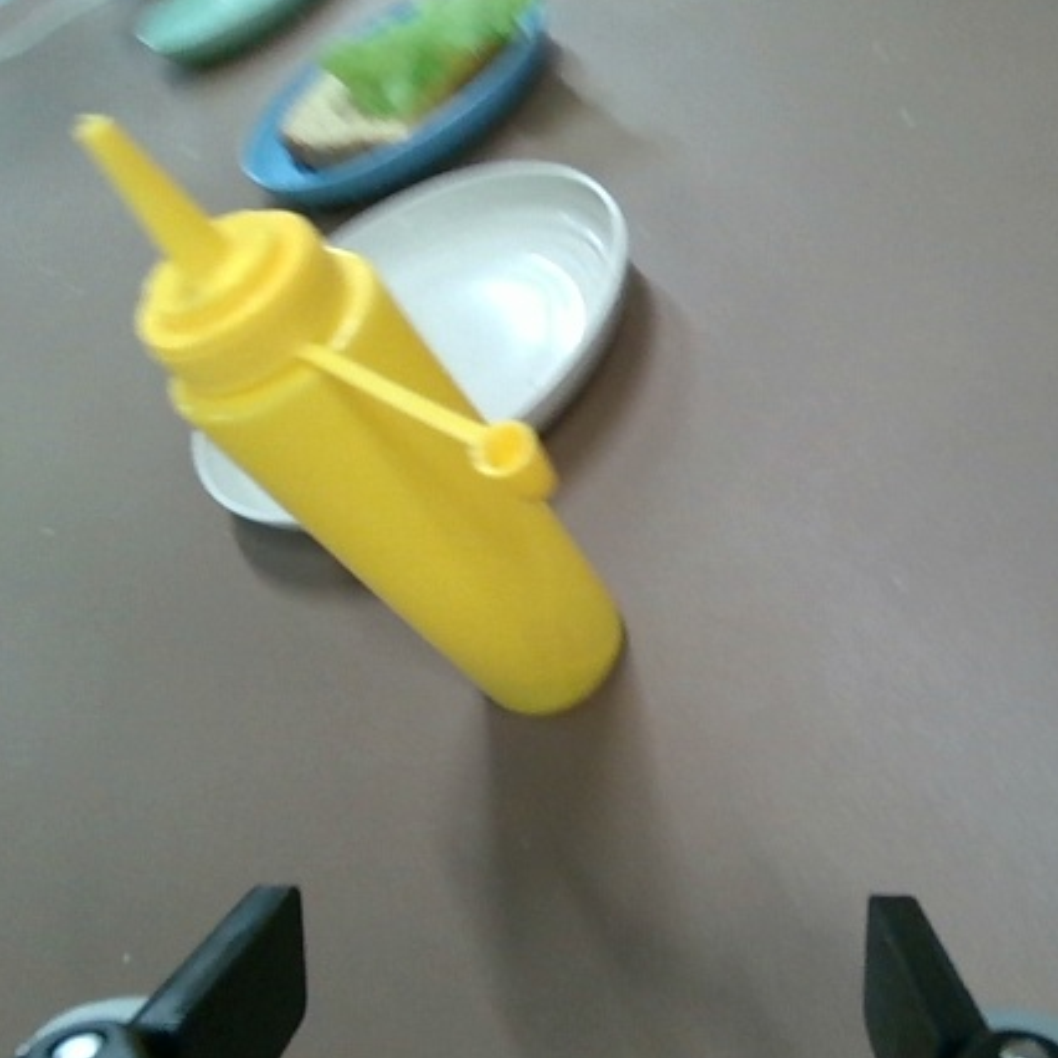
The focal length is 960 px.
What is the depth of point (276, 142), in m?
0.555
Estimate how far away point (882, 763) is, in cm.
23.2
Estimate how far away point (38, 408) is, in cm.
51.9
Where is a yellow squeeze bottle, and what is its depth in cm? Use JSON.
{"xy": [294, 361], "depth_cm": 17.2}
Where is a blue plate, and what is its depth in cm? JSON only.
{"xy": [492, 90], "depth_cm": 48.9}
